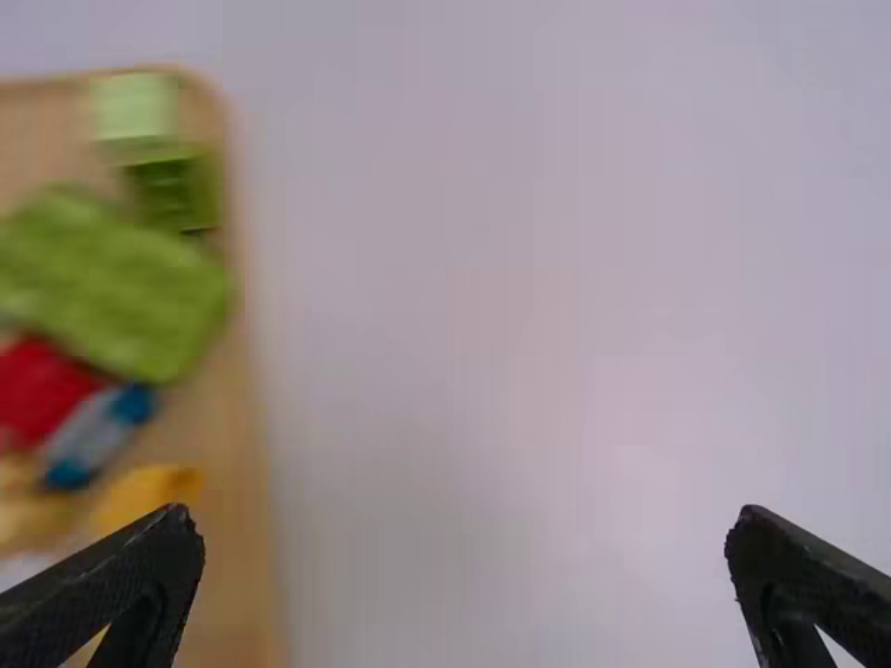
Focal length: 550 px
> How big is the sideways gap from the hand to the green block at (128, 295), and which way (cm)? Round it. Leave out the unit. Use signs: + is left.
13
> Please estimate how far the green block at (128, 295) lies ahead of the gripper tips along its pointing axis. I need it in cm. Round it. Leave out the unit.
13
